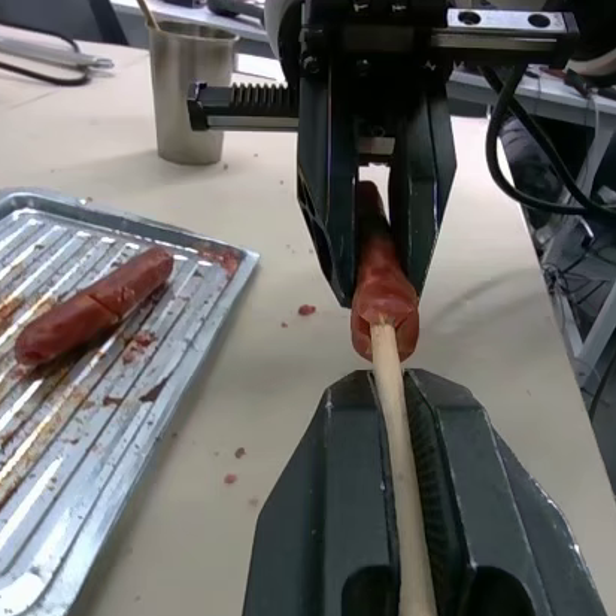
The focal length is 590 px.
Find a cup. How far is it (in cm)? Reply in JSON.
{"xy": [190, 52], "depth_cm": 40.7}
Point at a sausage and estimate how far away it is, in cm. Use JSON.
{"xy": [97, 308], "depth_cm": 24.0}
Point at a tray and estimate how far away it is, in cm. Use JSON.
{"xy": [8, 467], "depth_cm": 18.2}
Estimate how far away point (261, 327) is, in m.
0.27
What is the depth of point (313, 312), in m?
0.29
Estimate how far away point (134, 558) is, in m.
0.17
